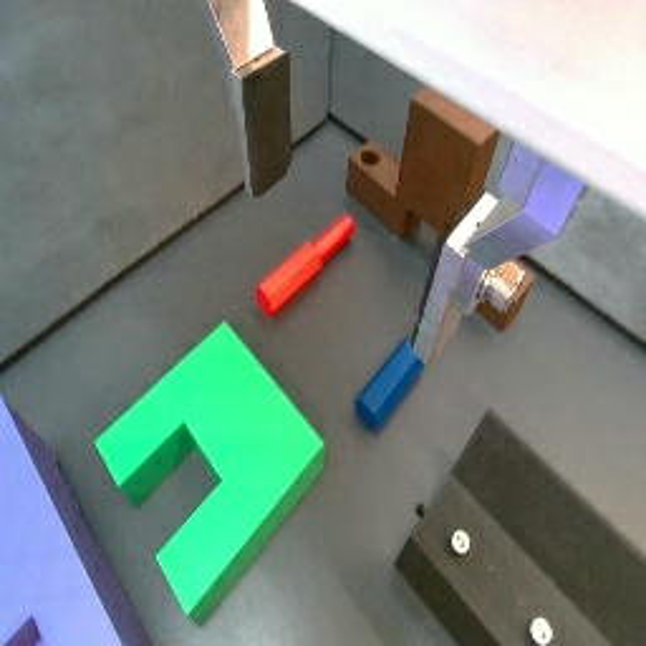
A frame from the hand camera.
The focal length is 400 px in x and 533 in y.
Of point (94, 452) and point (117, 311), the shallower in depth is point (94, 452).
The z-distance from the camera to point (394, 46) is 7.7cm.
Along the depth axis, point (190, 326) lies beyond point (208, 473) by 5.6cm.
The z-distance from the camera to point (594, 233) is 32.4cm.
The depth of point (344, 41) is 44.0cm.
